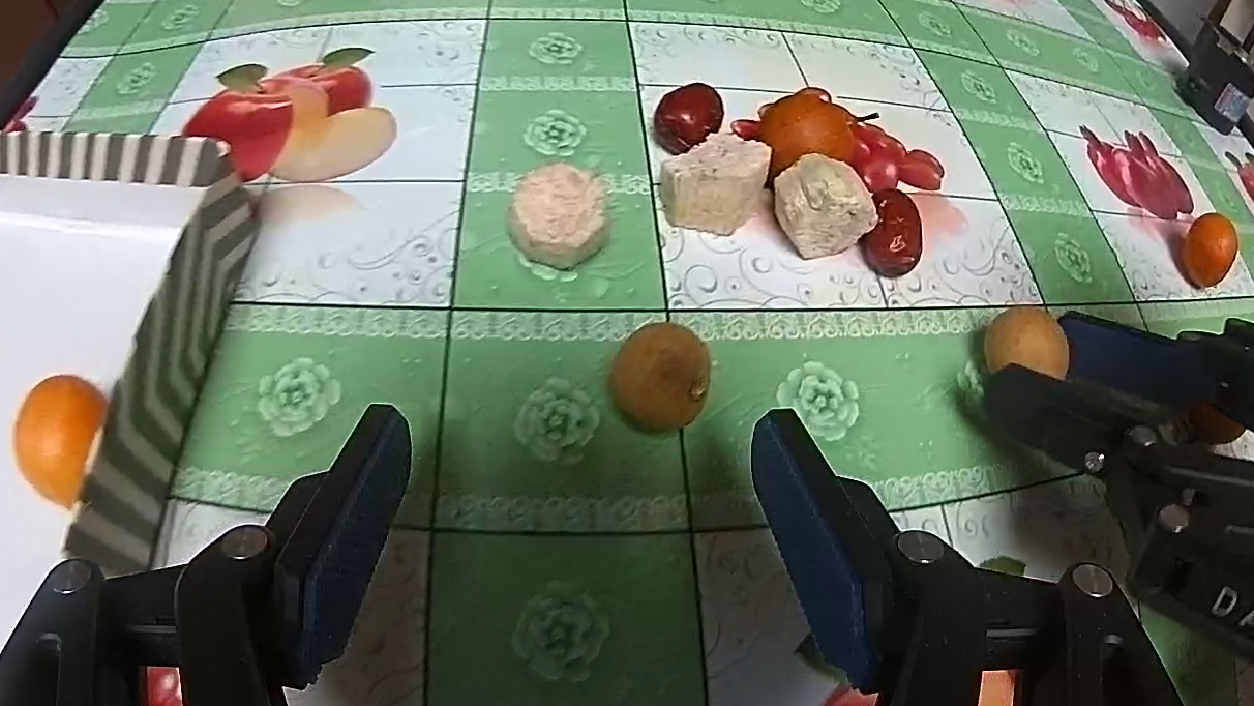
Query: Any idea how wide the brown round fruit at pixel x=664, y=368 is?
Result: 2.3 cm wide.
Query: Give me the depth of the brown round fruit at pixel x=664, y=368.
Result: Approximately 14.1 cm.
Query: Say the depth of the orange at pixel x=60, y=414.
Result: Depth: 10.6 cm.
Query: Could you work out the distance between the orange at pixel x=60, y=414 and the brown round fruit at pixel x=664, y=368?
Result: Straight line: 14.1 cm.
